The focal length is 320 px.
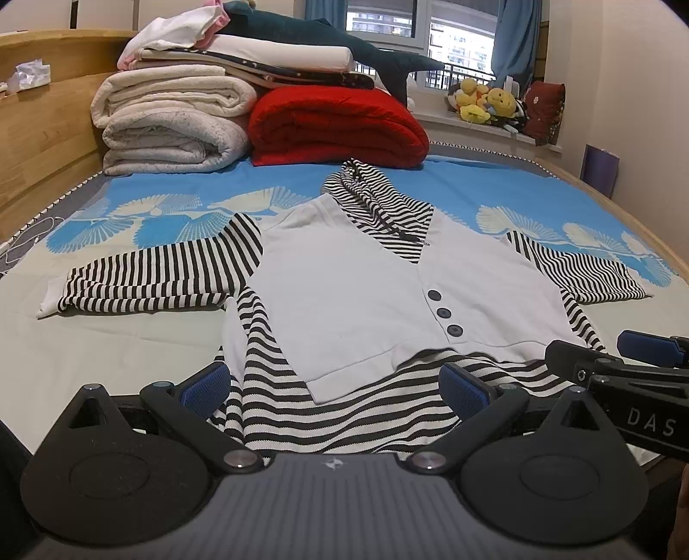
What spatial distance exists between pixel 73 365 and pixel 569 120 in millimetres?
2095

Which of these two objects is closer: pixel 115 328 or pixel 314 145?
pixel 115 328

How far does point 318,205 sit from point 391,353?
0.359 m

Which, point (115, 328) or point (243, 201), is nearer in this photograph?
point (115, 328)

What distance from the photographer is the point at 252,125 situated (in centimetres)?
85.7

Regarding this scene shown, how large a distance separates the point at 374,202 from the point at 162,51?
2.914 feet

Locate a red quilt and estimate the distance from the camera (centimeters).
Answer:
(336, 129), 88.6 centimeters

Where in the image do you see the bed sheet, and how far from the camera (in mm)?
[151, 216], 617 mm

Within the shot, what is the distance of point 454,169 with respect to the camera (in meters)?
1.029

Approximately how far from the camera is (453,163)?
1107 millimetres

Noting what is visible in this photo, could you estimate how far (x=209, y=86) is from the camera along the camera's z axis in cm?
80.4

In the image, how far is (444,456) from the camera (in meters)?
0.060

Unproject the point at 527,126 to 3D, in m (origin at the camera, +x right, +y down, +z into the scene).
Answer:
(1.035, -0.892, 1.375)

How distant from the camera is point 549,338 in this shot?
36.9cm

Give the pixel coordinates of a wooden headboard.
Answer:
(39, 142)

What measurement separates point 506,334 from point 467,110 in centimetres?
140.2

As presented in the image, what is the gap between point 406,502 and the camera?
48 mm

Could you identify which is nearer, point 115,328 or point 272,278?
point 115,328

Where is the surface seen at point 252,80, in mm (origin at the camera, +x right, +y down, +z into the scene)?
(-283, -681, 861)

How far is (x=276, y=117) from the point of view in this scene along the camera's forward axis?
83.7cm
